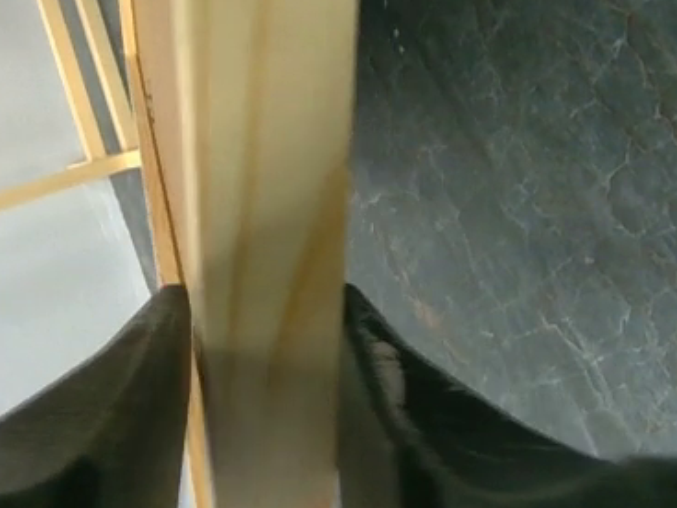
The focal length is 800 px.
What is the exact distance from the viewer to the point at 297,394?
0.413ft

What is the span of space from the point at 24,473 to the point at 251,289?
0.174 ft

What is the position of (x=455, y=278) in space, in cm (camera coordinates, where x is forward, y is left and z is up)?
(36.2, -5.1, -1.0)

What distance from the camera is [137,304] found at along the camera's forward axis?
0.714 meters

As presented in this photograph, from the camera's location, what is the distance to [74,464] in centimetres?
7.0

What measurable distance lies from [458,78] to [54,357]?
0.488 metres

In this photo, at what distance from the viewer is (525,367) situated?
34.7cm

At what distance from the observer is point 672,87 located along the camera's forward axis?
25.0cm

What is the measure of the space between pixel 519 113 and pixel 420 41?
55 millimetres

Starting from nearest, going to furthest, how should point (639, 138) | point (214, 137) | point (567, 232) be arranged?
point (214, 137), point (639, 138), point (567, 232)

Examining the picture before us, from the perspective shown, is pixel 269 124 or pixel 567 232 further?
pixel 567 232

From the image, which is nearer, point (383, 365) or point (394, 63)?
point (383, 365)

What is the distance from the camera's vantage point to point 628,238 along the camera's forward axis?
0.283 meters

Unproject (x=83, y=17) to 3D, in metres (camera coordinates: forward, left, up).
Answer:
(0.565, 0.189, 0.175)

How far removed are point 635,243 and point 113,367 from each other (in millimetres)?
223

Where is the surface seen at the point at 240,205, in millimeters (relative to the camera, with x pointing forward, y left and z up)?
(108, 14, 7)

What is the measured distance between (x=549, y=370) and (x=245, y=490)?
22.7 cm

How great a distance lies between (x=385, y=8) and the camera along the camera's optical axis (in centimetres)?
33.4

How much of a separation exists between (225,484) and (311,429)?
1.7cm

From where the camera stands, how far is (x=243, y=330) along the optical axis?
118mm

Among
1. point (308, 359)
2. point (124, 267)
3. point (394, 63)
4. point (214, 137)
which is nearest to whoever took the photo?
point (214, 137)

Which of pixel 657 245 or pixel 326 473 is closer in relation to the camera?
pixel 326 473

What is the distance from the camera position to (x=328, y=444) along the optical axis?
0.132 meters
